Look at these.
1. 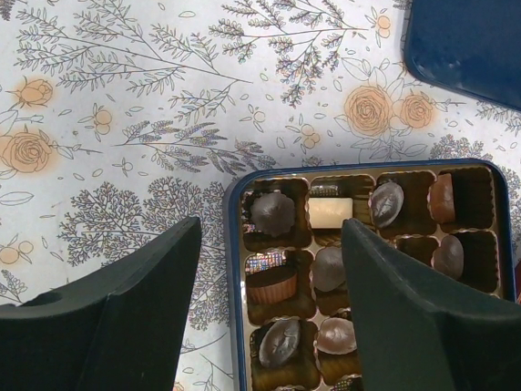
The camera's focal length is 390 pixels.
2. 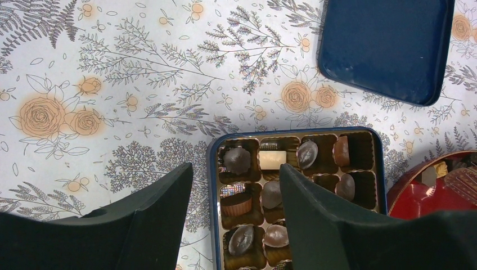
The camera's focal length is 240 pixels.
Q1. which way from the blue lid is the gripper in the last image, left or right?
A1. left

